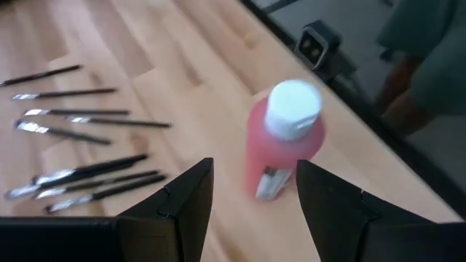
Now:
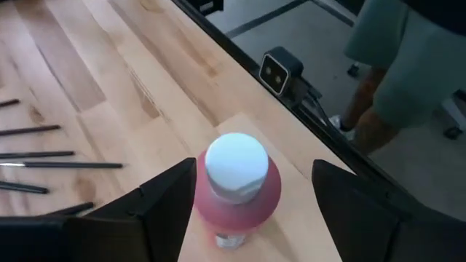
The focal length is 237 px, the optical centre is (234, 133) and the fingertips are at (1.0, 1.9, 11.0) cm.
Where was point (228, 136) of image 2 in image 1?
[285, 85]
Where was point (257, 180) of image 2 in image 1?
[310, 116]
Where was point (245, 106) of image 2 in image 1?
[280, 78]
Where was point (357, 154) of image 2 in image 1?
[389, 128]
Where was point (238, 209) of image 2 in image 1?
[288, 146]
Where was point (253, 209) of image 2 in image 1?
[300, 147]
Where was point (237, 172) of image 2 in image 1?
[294, 109]
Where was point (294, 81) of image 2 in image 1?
[331, 54]
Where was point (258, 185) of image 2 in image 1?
[310, 122]
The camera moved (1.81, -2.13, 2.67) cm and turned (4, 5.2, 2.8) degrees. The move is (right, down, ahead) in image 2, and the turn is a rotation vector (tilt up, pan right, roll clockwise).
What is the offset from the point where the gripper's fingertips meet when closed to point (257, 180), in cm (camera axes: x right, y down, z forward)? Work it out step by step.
In image 1: (310, 116)
Lens distortion: small
Corrected for the turn = (310, 116) rotated by (-4, -5.2, -2.8) degrees = (286, 130)
Shift in y = 130 − 180 = -50 px
Pixels from centre = 130 − 133 = -3 px
Depth = (focal length × move down − pixels from centre × move ahead) / shift = (237 × (-2.13) − (-3) × 2.67) / (-50) = (-504.81 − (-8.01)) / (-50) = -496.8 / (-50) = 9.9 cm
Right of the camera = (x − centre x) × depth / focal length = (257 − 234) × 9.9 / 237 = 1.0 cm
Down from the camera = (y − centre y) × depth / focal length = (180 − 133) × 9.9 / 237 = 2.0 cm
Offset = (right, down, depth) − fingertips = (1.0, 2.0, 9.9) − (1.0, 1.9, 11.0) = (0.0, 0.1, -1.1) cm
Between the fingers? yes
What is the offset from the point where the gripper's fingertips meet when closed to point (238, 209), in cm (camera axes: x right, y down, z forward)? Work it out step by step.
In image 1: (288, 146)
Lens distortion: small
Corrected for the turn = (288, 146) rotated by (-4, -5.2, -2.8) degrees = (267, 160)
Shift in y = 160 − 209 = -49 px
Pixels from centre = 160 − 133 = 27 px
Depth = (focal length × move down − pixels from centre × move ahead) / shift = (237 × (-2.13) − 27 × 2.67) / (-49) = (-504.81 − 72.09) / (-49) = -576.9 / (-49) = 11.8 cm
Right of the camera = (x − centre x) × depth / focal length = (238 − 234) × 11.8 / 237 = 0.2 cm
Down from the camera = (y − centre y) × depth / focal length = (209 − 133) × 11.8 / 237 = 3.8 cm
Offset = (right, down, depth) − fingertips = (0.2, 3.8, 11.8) − (1.0, 1.9, 11.0) = (-0.8, 1.9, 0.8) cm
Between the fingers? no
